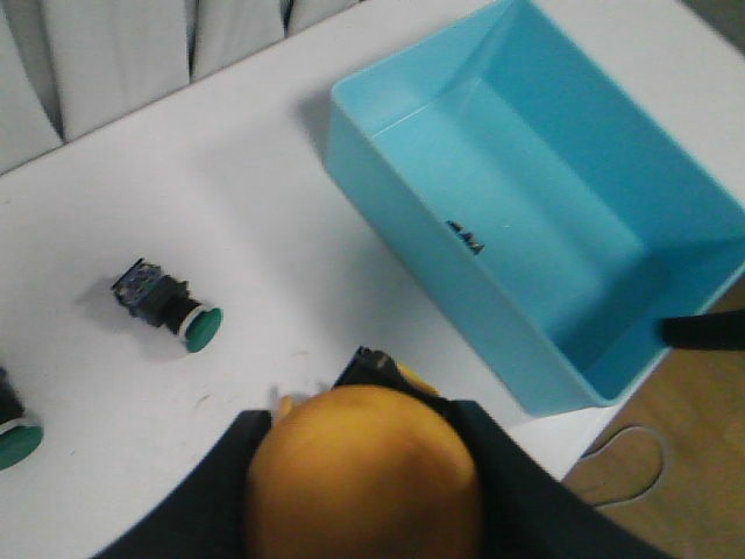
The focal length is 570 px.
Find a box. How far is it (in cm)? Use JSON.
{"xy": [490, 133], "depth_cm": 59.5}
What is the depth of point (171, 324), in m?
0.43
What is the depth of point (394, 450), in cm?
10.0
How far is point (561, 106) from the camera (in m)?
0.58
